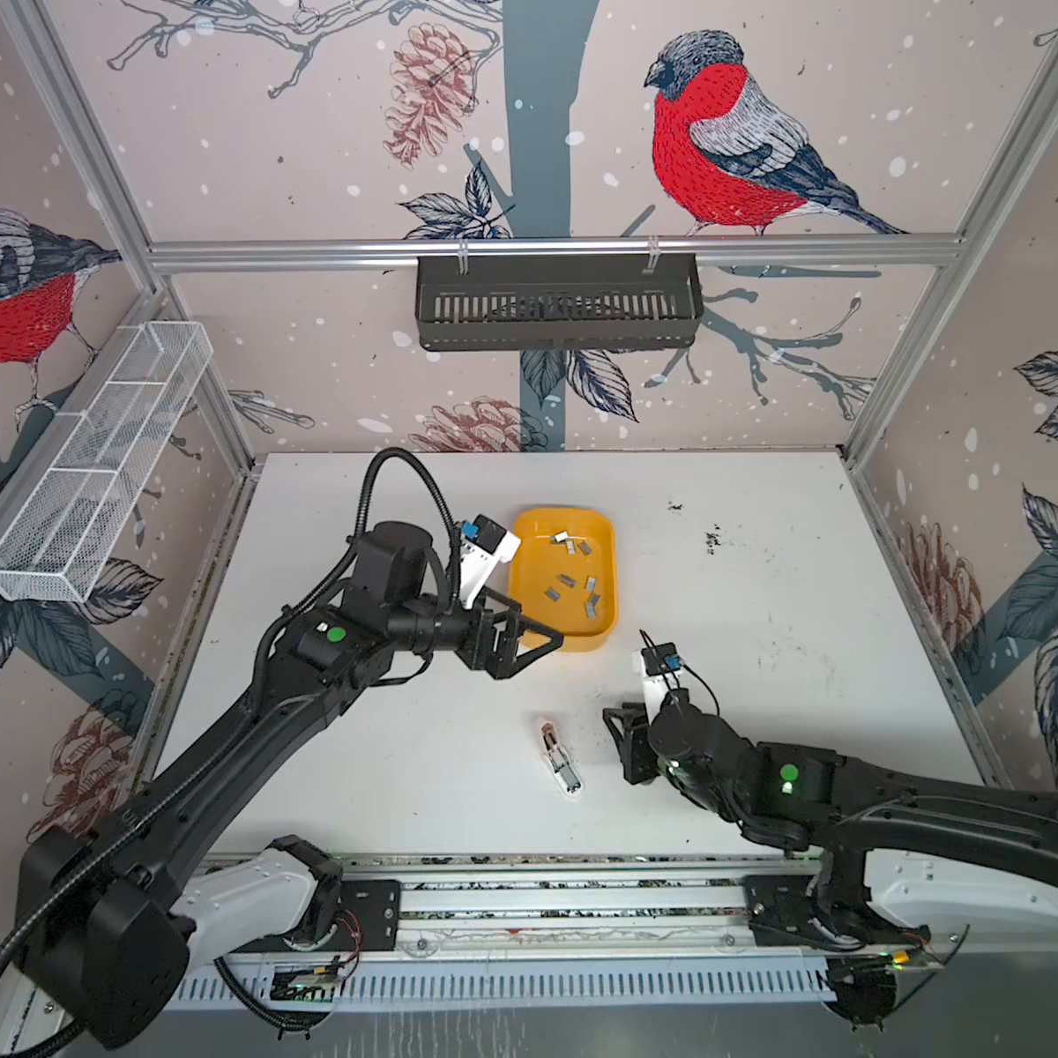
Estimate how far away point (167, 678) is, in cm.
100.4
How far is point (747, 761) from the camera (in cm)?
59.7
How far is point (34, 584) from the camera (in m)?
0.685
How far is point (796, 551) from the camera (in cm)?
109.2
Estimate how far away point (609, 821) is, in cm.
81.9
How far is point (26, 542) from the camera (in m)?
0.688
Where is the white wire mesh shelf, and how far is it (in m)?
(50, 548), 0.710 m
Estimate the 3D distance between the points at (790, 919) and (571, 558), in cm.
56.5
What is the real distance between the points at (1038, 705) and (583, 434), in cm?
79.7
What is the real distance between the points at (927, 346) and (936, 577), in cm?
37.8
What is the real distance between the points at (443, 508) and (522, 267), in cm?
46.8
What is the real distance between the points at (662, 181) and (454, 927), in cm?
100.0
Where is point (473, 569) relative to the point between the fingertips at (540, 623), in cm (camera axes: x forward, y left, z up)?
-6.2, 7.0, 6.6
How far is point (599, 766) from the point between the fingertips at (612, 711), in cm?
11.6
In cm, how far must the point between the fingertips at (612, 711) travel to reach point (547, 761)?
12.6
